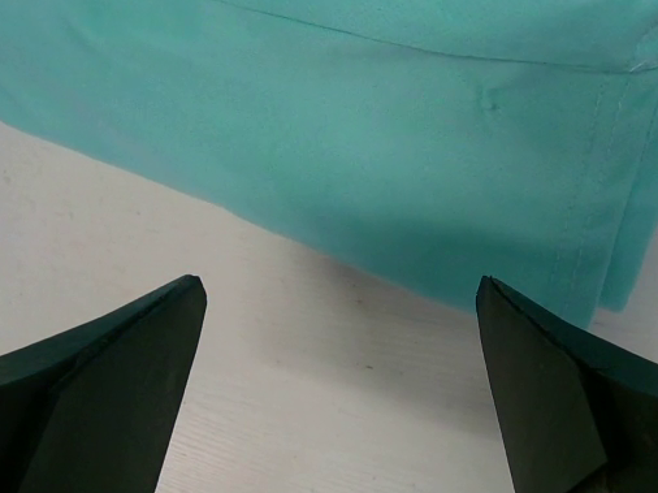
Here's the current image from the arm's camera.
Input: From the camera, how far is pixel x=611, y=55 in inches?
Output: 5.7 inches
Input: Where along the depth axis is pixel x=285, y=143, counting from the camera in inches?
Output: 7.7 inches
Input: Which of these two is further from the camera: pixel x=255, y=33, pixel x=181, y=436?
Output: pixel x=181, y=436
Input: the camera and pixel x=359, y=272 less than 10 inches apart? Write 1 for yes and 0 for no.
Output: 1
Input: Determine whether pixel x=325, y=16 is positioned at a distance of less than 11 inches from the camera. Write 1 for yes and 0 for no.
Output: 1
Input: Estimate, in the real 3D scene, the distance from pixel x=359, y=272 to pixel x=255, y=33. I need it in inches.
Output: 3.9 inches
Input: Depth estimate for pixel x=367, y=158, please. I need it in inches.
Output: 7.3 inches
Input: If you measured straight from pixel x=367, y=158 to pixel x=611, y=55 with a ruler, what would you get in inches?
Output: 3.4 inches
